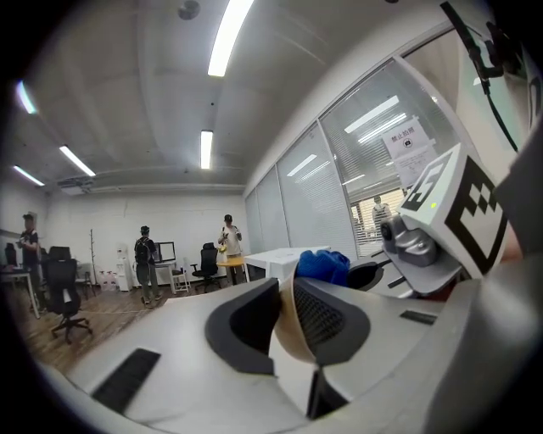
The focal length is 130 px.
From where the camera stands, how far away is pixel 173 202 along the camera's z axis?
2.969m

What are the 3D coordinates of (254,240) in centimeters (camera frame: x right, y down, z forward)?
(-67.3, 72.2, 330.1)

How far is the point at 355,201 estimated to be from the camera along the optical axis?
42.87 inches

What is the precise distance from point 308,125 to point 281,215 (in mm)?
1441

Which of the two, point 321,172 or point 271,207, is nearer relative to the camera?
point 321,172

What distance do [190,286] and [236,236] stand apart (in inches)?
73.11

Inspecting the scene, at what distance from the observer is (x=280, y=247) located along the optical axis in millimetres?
2219

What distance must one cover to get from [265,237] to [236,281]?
43.42 inches

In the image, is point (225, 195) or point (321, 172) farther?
point (225, 195)

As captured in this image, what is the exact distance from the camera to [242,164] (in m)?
3.670

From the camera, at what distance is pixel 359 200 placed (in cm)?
106.1

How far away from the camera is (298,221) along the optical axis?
1.795m

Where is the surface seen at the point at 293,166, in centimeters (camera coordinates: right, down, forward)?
(20.5, -70.5, 185.9)

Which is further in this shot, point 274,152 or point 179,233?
point 179,233

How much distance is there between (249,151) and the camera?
334.3cm

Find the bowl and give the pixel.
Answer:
(293, 339)

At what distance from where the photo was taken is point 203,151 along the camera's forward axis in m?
2.089

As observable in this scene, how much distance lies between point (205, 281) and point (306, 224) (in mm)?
2820
